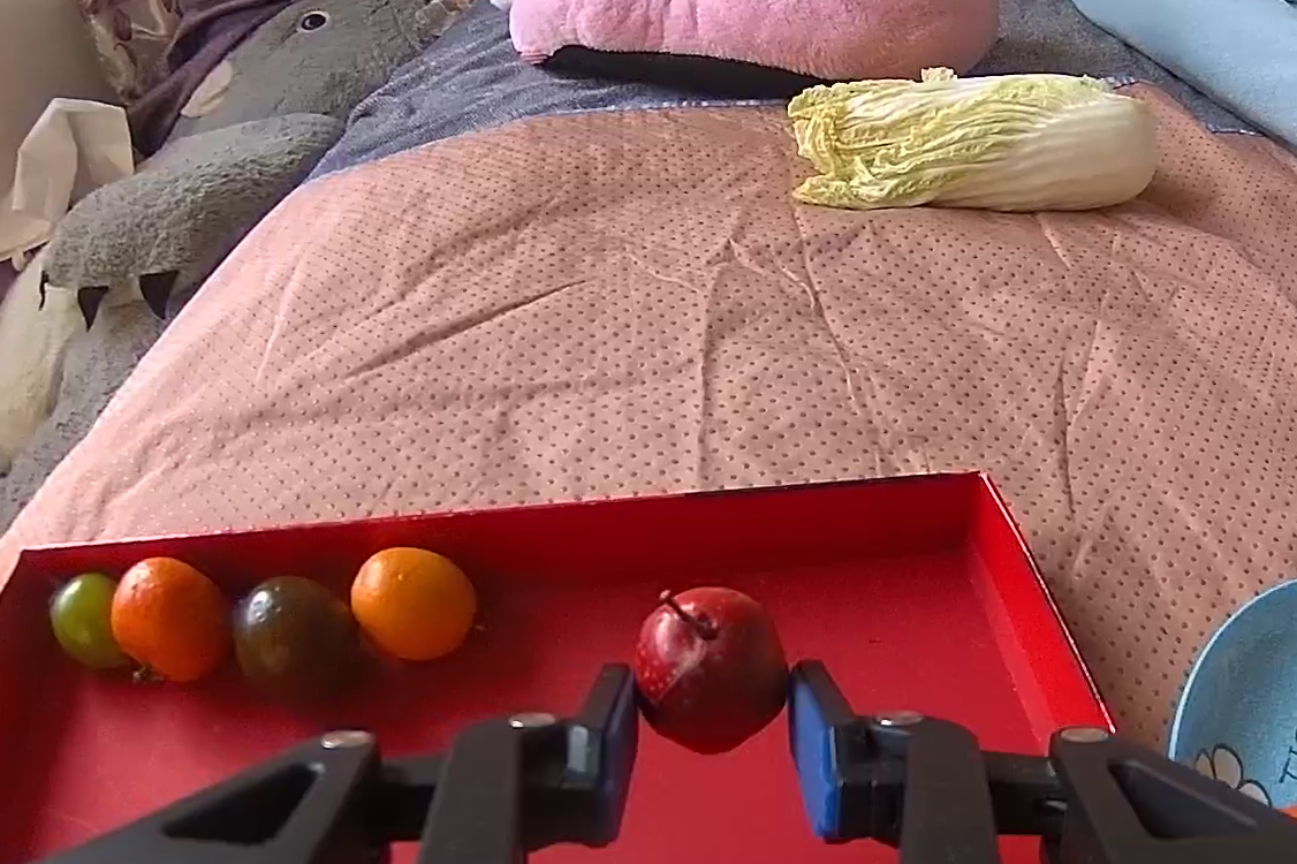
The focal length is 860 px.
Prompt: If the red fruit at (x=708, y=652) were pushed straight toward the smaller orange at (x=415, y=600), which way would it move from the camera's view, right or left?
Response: left

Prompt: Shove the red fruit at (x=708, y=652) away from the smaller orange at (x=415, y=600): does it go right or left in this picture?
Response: right

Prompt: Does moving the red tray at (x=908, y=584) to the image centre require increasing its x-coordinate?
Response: no

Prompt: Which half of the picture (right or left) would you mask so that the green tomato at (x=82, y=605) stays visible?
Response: right

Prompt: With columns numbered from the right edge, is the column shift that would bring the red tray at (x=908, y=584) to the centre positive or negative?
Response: positive

